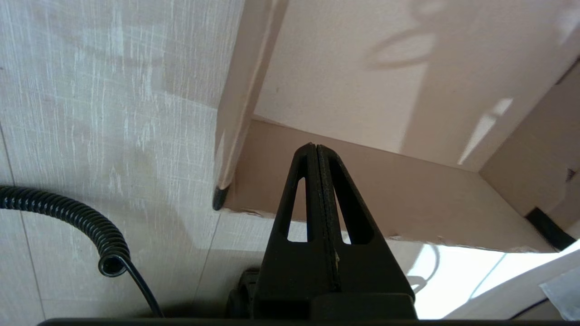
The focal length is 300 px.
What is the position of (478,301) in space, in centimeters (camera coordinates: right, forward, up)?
(37.6, 57.9, -27.1)

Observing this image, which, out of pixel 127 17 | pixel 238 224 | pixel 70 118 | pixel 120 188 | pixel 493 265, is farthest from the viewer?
pixel 493 265

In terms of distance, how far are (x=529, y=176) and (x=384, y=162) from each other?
14.8cm

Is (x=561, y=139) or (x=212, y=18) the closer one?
(x=212, y=18)

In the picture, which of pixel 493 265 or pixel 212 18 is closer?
pixel 212 18

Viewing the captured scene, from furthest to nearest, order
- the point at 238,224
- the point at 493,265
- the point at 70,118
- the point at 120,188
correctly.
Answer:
the point at 493,265 > the point at 238,224 > the point at 120,188 > the point at 70,118

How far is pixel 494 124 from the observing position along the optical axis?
31.5cm

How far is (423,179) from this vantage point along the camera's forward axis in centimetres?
29.4

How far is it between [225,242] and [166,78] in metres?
0.22

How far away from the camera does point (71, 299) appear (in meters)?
0.41

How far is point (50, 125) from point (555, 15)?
442mm

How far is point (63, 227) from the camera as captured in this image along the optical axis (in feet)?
1.07

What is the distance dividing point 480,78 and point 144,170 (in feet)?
1.12

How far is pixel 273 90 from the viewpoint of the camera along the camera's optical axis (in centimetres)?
26.1

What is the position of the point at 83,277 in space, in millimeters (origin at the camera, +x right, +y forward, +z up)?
(-274, 387, -149)

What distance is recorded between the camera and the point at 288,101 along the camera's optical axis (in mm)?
270

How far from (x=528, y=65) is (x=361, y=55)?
0.546 feet

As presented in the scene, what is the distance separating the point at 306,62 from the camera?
0.25m

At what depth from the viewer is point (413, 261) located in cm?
45.2

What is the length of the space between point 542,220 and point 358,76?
225mm

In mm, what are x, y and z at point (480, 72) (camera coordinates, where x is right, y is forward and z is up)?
(182, 277, 89)

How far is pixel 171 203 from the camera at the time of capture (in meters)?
0.33
